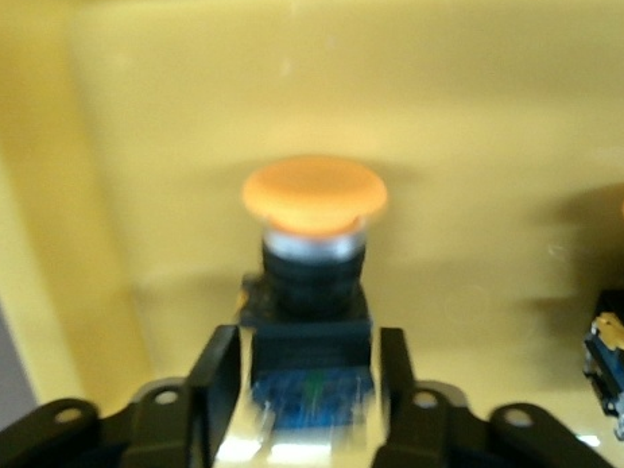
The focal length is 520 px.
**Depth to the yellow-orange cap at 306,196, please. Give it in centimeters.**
It's roughly 14.7 cm from the lens.

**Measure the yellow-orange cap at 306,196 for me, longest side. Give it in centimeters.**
Looks like 4.2 cm.

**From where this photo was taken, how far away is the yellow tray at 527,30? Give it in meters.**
Close to 0.150 m.

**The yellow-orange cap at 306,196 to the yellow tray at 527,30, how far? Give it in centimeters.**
Best guess: 7.9 cm.

